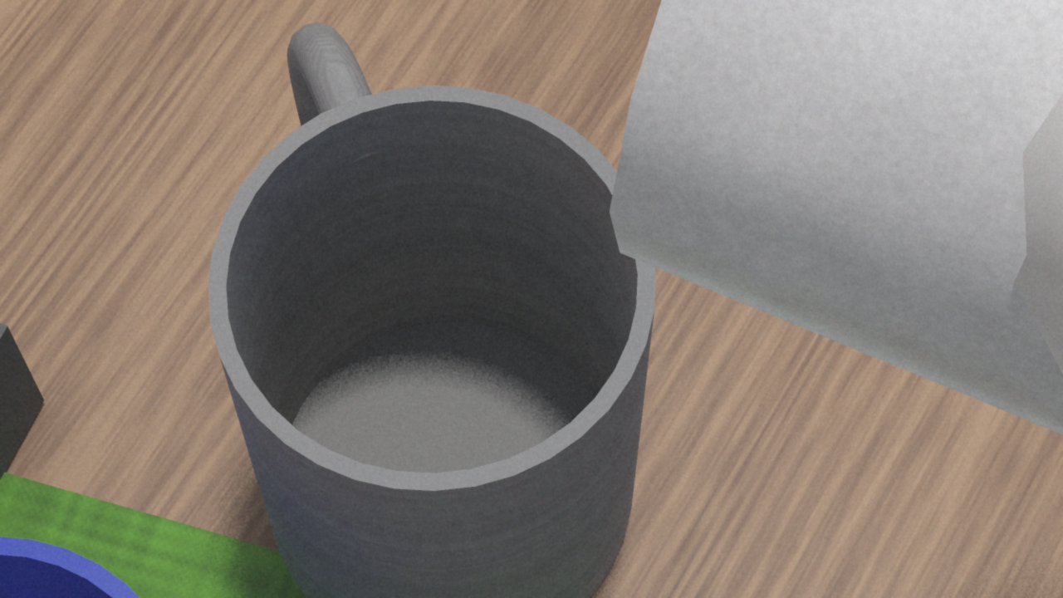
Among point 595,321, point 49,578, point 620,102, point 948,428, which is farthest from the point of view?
point 620,102

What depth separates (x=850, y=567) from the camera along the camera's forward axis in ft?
1.534

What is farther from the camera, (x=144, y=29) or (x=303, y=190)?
(x=144, y=29)

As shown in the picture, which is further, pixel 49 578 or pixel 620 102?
pixel 620 102

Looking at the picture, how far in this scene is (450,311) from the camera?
48.0 centimetres

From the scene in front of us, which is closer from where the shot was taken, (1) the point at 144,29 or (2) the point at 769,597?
(2) the point at 769,597

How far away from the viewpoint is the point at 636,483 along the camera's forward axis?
0.475 metres

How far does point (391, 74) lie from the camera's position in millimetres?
515

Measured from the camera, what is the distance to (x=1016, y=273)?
20.4cm

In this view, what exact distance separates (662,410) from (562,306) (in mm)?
39

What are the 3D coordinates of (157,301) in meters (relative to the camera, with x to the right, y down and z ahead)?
(-0.078, 0.001, 0.492)

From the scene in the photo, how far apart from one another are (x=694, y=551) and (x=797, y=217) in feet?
0.868

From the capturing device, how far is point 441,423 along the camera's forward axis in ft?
1.557

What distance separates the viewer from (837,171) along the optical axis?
20.5 cm

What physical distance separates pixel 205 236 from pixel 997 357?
30.6cm

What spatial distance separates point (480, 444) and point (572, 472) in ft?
0.287

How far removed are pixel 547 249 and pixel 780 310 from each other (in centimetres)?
20.9

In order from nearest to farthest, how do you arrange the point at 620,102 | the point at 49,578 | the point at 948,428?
1. the point at 49,578
2. the point at 948,428
3. the point at 620,102

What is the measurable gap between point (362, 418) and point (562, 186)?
86 mm

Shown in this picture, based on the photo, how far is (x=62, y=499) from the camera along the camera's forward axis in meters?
0.472

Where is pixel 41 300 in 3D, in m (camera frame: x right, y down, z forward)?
(-0.103, 0.000, 0.492)

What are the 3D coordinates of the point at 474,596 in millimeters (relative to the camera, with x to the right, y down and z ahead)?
(-10, 54, 423)

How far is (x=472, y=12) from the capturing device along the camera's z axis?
1.712 ft
